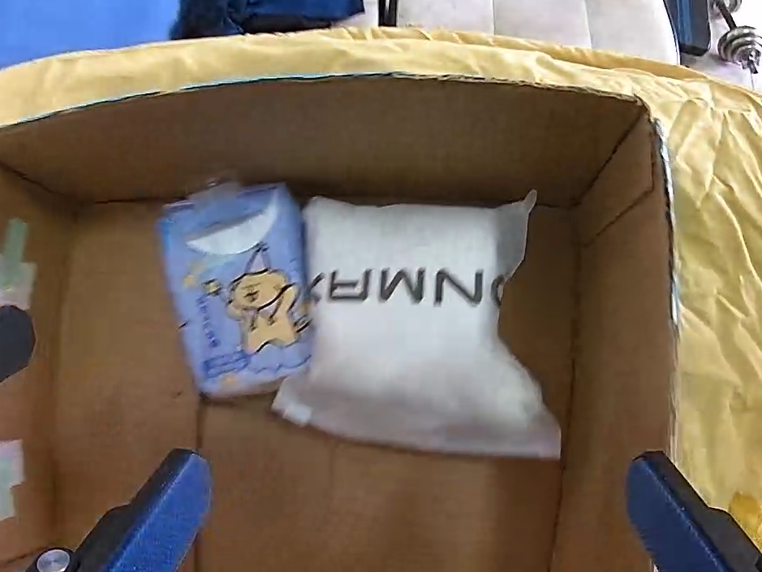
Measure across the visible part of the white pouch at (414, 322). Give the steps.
True size ~ 10.4 cm
Opposite edges: (413, 204), (417, 448)
Size in pixels = sqrt((417 - 413)**2 + (448 - 204)**2) = 244 px
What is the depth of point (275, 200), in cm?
23.2
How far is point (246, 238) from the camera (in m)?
0.231
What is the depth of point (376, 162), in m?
0.216
